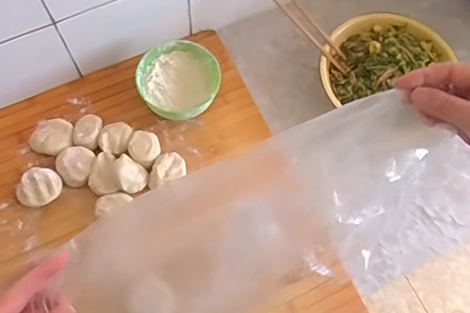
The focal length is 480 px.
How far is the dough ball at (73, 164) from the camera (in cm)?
71.9
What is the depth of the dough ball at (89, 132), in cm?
74.4
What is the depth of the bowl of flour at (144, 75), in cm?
74.6
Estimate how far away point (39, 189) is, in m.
0.692
